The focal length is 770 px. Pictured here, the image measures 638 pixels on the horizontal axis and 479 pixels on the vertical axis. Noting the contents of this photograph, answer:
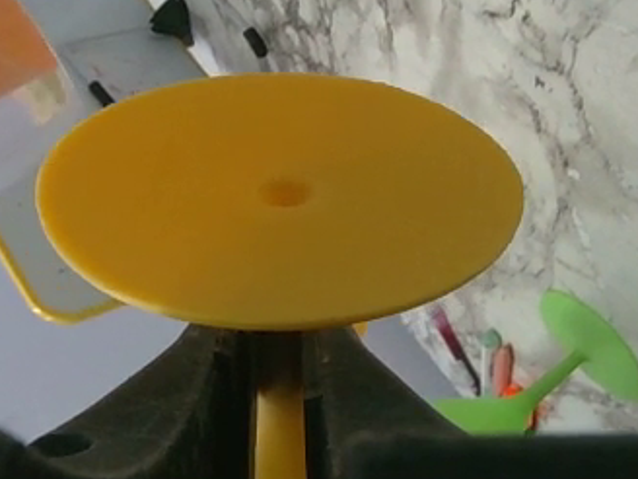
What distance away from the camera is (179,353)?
104 mm

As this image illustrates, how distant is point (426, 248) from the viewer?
10.3 cm

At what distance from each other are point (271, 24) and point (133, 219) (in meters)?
0.465

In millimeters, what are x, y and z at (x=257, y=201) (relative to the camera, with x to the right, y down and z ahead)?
(-9, -6, 111)

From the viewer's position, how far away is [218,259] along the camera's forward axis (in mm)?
99

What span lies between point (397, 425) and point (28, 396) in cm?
82.6

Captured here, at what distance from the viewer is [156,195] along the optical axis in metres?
0.110

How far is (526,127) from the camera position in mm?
336

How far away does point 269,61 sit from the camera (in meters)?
0.609

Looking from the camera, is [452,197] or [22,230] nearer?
[452,197]

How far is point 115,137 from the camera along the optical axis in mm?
120

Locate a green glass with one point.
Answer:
(559,372)

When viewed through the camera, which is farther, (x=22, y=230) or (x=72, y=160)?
(x=22, y=230)

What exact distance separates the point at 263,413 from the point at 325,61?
40.6 cm

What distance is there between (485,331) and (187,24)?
0.415 m

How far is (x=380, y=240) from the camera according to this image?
104 millimetres

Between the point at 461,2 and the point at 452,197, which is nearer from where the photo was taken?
the point at 452,197

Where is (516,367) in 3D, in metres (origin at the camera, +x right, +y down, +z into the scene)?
(0.144, 0.093, 0.563)
